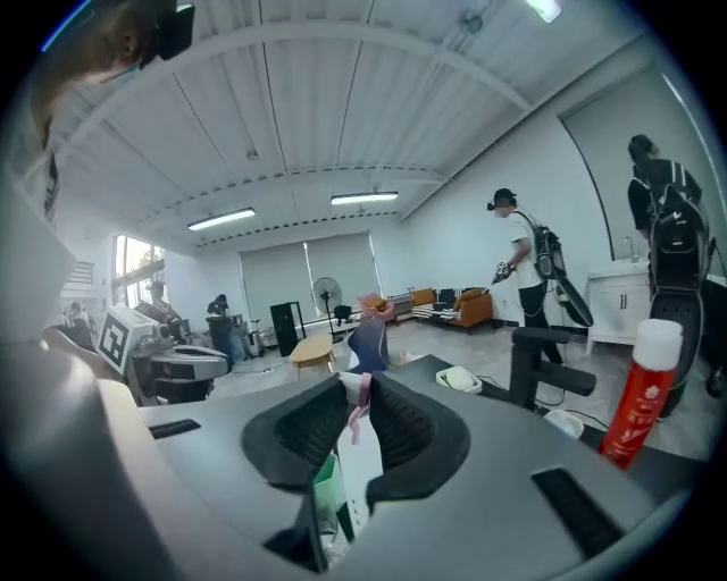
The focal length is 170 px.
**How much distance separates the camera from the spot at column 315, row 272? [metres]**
The spot at column 315, row 272 sits about 4.204 m away.

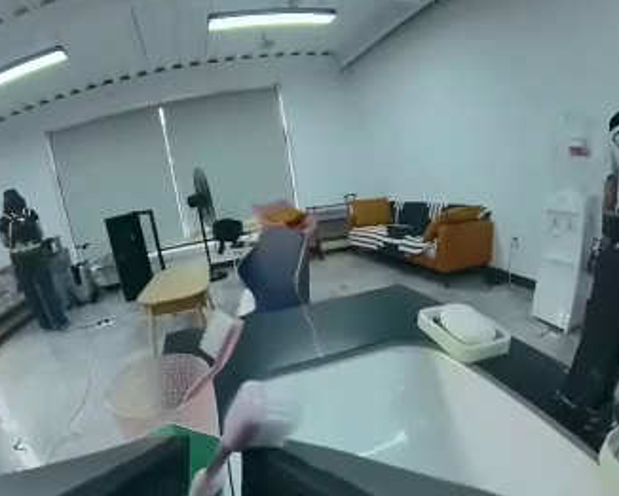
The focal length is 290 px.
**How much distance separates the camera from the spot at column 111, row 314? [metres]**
The spot at column 111, row 314 sits about 2.528 m away.

